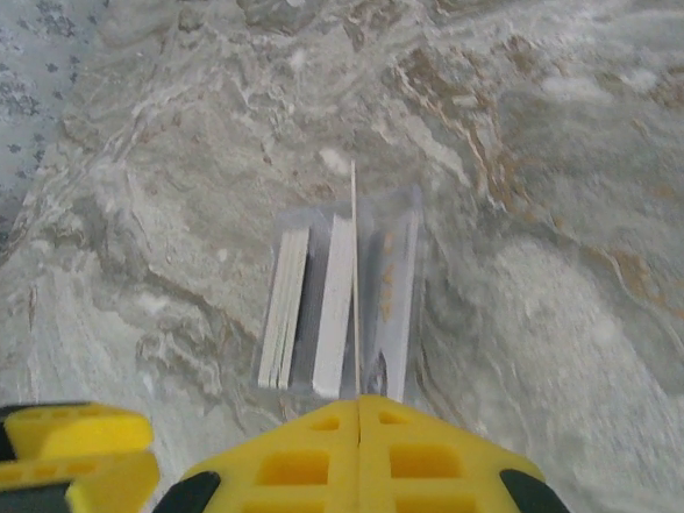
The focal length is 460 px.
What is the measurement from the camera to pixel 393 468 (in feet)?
0.24

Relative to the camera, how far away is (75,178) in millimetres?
505

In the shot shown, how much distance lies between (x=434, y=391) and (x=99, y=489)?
159 mm

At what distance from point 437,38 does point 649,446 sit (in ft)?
0.88

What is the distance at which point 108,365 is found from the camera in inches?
15.31

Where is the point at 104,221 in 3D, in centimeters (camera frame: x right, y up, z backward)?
(-23.5, 3.5, -45.2)

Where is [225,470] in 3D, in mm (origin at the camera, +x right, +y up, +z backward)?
(-17, -31, -66)

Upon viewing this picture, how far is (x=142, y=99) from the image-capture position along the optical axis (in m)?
0.48

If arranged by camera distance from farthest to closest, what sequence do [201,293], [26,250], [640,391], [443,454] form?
[26,250] → [201,293] → [640,391] → [443,454]

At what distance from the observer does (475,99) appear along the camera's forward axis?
0.916 ft

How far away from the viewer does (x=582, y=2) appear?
26.0 cm

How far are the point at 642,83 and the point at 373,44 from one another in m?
0.18

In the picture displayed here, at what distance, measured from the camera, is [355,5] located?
1.169 feet

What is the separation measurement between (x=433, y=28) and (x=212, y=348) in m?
0.28

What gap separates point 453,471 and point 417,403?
186 millimetres

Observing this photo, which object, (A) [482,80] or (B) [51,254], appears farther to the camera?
(B) [51,254]

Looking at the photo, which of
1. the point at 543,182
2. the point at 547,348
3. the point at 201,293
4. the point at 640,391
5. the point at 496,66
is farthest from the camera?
the point at 201,293

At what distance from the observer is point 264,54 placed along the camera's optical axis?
15.62 inches

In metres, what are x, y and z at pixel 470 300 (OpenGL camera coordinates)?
(0.071, -0.024, -0.248)

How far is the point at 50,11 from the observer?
574 mm

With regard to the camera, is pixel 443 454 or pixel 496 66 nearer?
pixel 443 454

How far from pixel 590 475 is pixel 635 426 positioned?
0.03m

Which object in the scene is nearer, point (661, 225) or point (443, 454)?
point (443, 454)
